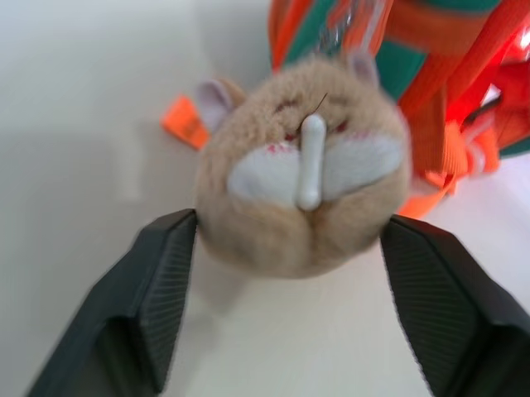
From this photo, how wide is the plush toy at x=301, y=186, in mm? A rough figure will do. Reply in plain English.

It measures about 62 mm.

